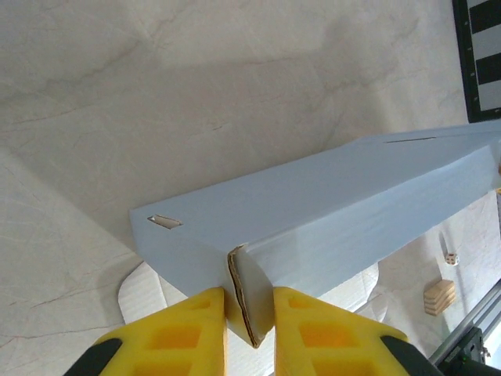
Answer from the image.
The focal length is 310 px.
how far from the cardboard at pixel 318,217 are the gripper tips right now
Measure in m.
0.036 meters.
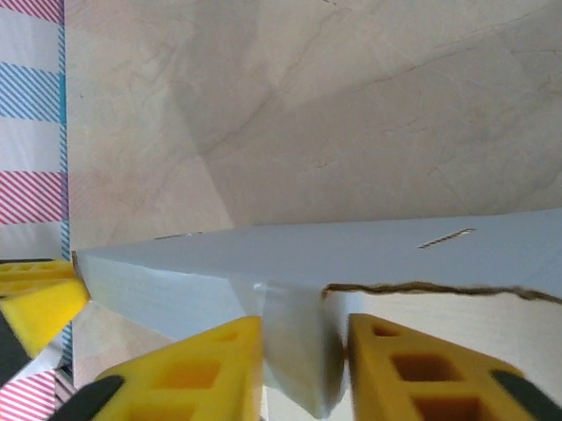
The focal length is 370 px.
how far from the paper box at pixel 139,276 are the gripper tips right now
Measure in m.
0.097 meters.
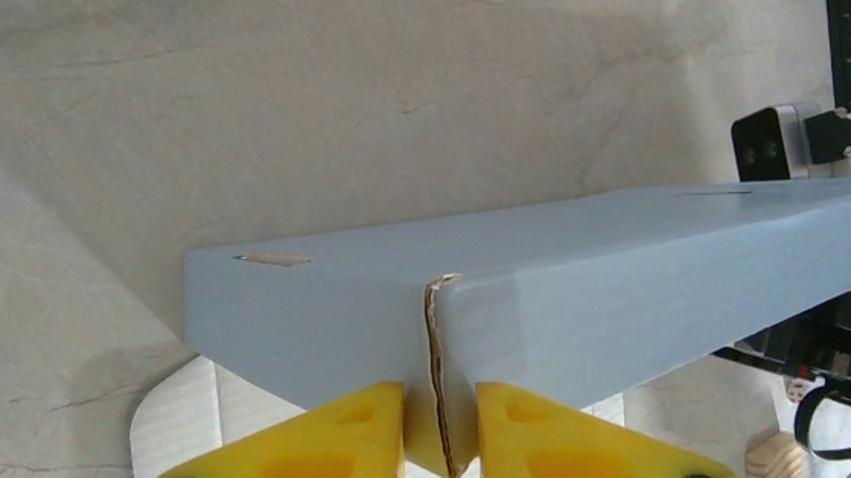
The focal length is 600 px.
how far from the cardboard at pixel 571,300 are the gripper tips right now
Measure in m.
0.030 meters.
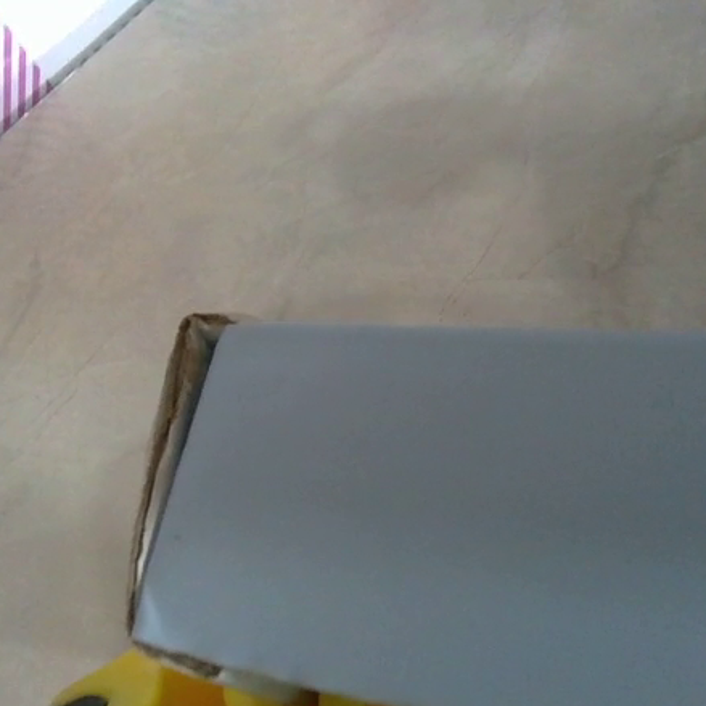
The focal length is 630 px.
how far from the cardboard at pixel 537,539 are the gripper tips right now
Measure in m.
0.051 meters.
